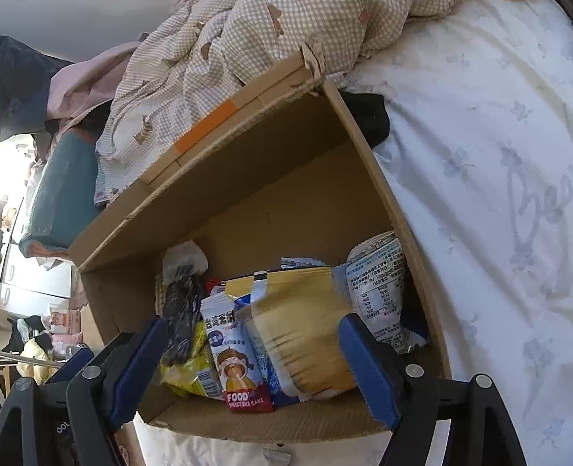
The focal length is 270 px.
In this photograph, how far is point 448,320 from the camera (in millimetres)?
173

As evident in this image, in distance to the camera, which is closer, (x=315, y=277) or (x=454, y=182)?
(x=315, y=277)

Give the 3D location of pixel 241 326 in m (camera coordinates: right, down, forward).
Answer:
(-0.033, 0.071, 0.192)

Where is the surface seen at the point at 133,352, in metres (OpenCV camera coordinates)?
(-0.052, 0.042, 0.075)

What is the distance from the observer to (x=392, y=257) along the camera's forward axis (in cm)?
15.6

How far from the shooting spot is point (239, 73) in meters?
0.337

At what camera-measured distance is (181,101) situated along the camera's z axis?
45.5 centimetres

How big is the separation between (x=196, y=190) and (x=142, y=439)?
0.432 meters

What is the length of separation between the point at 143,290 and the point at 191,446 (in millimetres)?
221

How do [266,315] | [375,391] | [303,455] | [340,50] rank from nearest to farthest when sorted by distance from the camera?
1. [375,391]
2. [266,315]
3. [303,455]
4. [340,50]

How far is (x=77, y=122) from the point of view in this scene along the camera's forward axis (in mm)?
608

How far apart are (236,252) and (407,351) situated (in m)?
0.174

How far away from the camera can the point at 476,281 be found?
0.168 m

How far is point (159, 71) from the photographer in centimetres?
46.0

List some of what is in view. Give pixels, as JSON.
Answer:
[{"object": "bedsheet", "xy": [501, 176]}]

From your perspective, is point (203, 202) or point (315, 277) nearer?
point (315, 277)

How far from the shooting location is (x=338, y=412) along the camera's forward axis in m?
0.145

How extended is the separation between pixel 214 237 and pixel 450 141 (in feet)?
0.819
